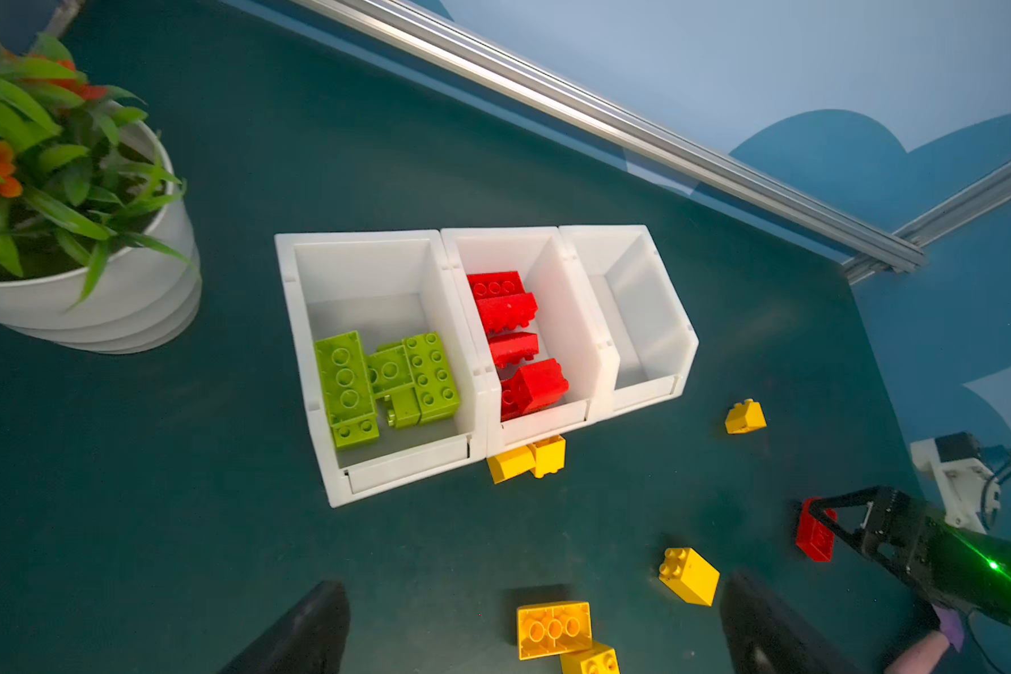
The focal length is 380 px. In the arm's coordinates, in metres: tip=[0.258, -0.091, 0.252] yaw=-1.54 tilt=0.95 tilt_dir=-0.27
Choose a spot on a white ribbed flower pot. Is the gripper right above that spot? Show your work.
White ribbed flower pot: at (110, 306)
Going straight down, the gripper lands at: (406, 570)
Offset right in the picture ≈ -0.186 m
Offset up in the picture ≈ 0.131 m
Picture right, in the arm's axes = (cos(yaw), sin(yaw)) = (cos(-1.54), sin(-1.54)) = (0.031, -1.000)
Picture up, in the arm's axes = (-sin(yaw), cos(yaw)) = (1.000, 0.031)
Move = offset right × picture right + offset up × picture up = -0.186 × (0.031, -1.000) + 0.131 × (1.000, 0.031) = (0.125, 0.190) m
New position = tip + move = (0.258, -0.091) + (0.125, 0.190) = (0.383, 0.099) m
Length of the move = √(0.125² + 0.190²) = 0.227 m
Lined up (within 0.02 m)? 0.227 ≥ 0.02, so no
